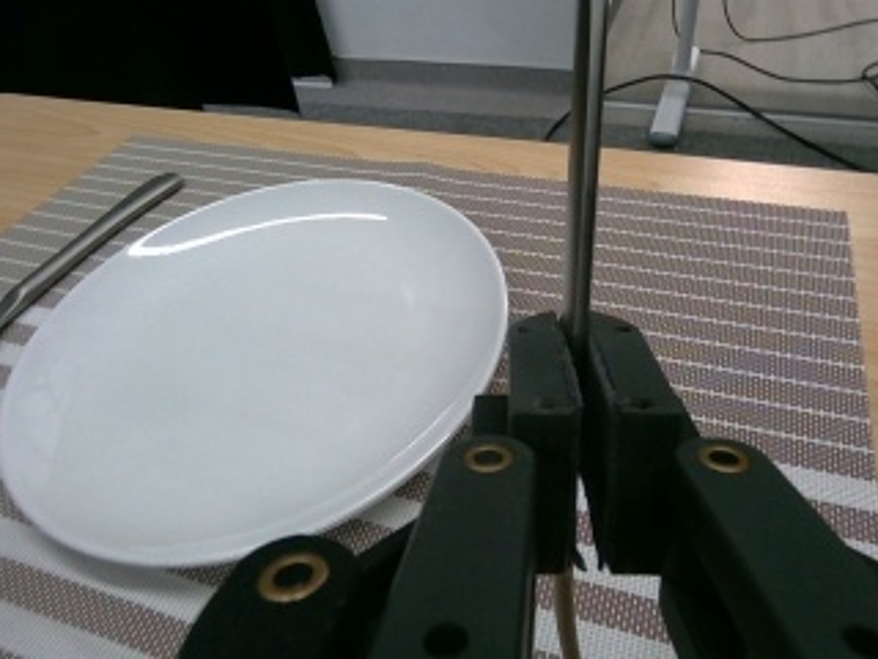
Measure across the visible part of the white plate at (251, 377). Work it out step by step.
Physical size ≈ 19.3 cm
Opposite edges: (1, 455), (504, 287)
Size in the image = sqrt((504 - 1)^2 + (455 - 287)^2) = 530 px
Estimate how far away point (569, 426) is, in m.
0.08
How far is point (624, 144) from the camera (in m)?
1.48
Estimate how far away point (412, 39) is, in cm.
172.7
